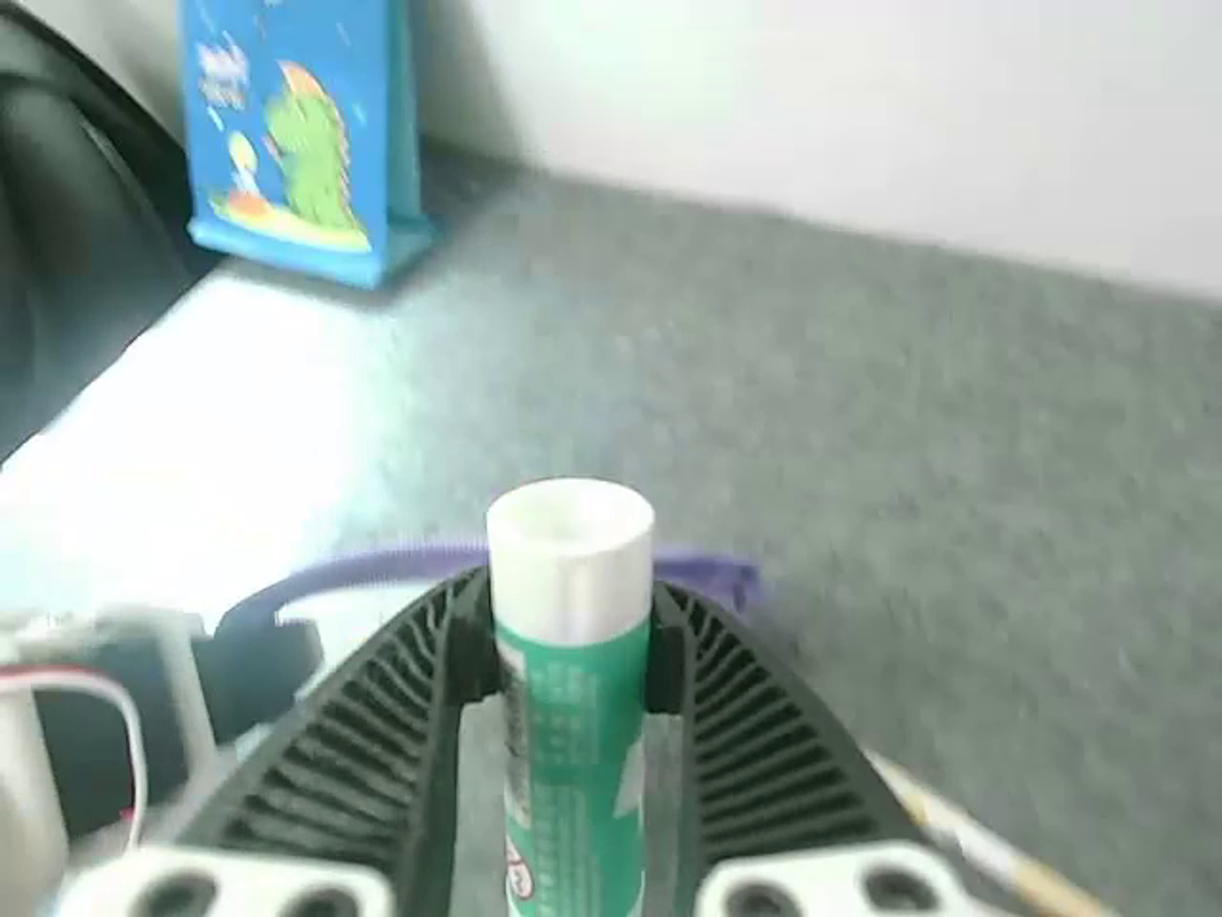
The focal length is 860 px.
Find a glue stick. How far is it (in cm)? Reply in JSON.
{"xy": [568, 669], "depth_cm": 11.6}
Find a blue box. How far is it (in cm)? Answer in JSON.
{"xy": [302, 134], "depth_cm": 59.2}
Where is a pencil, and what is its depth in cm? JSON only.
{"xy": [974, 841], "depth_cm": 31.4}
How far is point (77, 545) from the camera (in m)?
0.524
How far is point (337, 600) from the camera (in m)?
0.452
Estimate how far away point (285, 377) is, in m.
0.577
